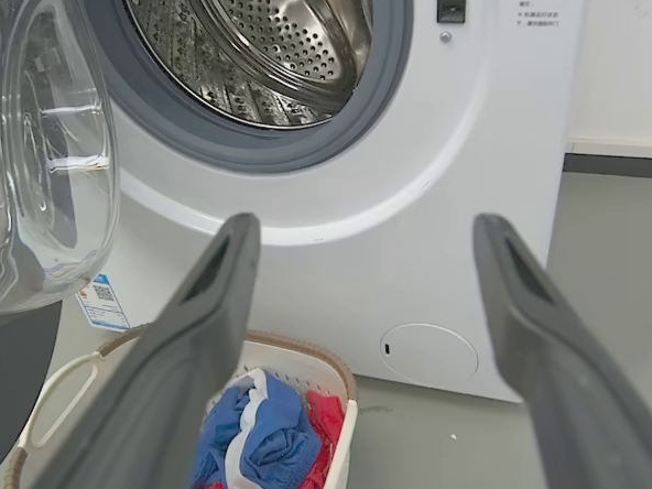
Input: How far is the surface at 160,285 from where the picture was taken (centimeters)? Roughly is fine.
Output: 70 cm
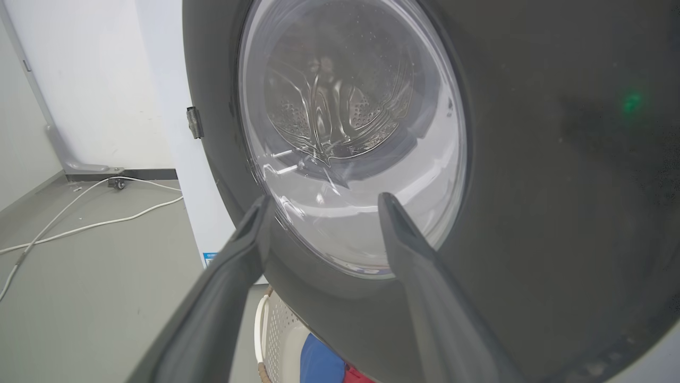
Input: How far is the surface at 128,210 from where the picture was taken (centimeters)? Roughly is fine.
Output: 91 cm
